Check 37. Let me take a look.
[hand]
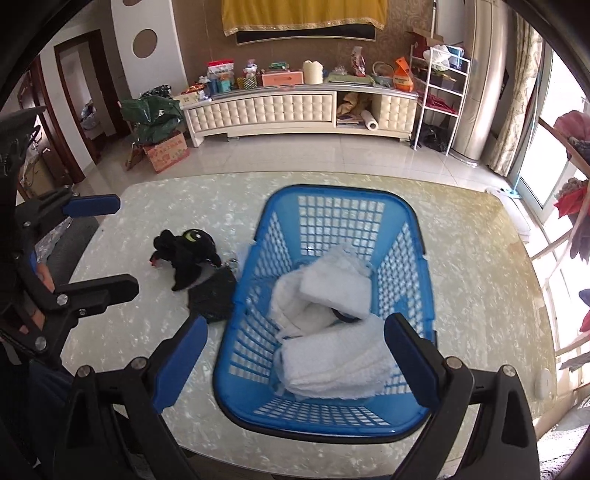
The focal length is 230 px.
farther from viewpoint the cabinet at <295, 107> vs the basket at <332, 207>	the cabinet
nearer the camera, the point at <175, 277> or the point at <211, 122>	the point at <175, 277>
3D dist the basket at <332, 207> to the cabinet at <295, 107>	1400mm
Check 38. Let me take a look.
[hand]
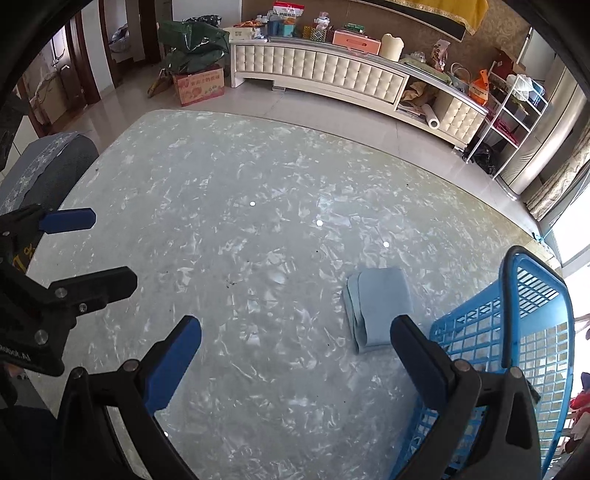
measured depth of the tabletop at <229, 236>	229mm
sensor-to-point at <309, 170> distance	287mm
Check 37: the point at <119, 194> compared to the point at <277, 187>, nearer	the point at <277, 187>
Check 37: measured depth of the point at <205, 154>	1483mm
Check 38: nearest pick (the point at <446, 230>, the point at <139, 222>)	the point at <139, 222>
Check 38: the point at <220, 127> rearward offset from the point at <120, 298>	228mm
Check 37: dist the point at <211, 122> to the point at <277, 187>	1394mm
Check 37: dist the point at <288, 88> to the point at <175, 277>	1404mm
